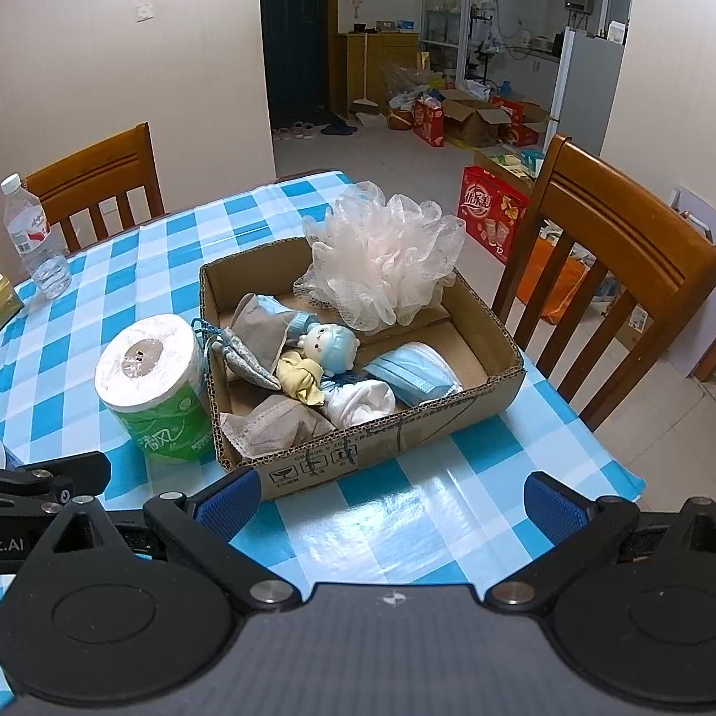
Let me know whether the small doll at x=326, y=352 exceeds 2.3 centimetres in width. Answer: yes
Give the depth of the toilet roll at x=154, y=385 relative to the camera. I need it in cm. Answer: About 27.8 centimetres.
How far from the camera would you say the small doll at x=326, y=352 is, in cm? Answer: 36.4 centimetres from the camera.
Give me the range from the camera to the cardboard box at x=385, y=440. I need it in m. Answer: Somewhere near 0.323 metres.
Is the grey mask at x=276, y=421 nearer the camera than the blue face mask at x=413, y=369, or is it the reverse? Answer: The grey mask is nearer the lens.
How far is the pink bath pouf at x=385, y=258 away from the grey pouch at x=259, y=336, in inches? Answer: Just about 5.4 inches.
